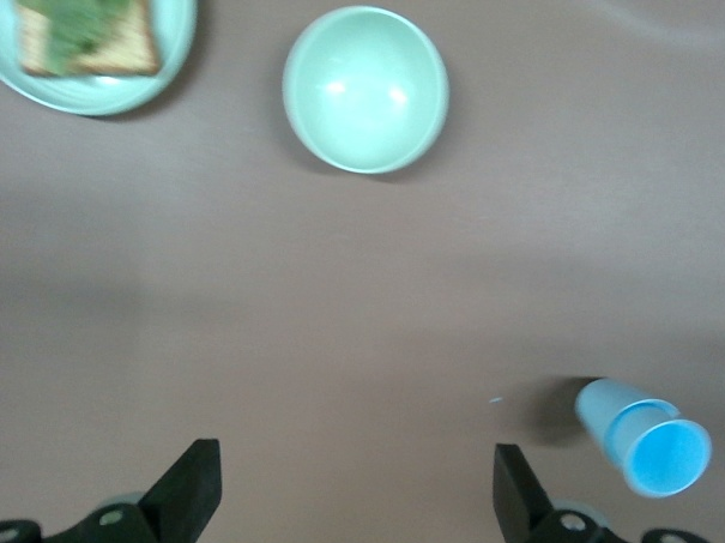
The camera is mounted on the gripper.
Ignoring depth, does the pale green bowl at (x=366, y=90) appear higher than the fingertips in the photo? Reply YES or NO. YES
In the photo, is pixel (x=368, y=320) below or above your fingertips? above
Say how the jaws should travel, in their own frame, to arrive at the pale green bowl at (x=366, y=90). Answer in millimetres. 10 millimetres left / 228 millimetres up / 293 millimetres forward
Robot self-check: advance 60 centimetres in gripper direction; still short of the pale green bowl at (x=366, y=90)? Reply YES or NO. NO
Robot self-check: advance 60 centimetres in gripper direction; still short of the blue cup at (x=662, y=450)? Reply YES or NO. NO
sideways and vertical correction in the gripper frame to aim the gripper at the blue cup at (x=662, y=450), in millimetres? 274 millimetres right / 113 millimetres down
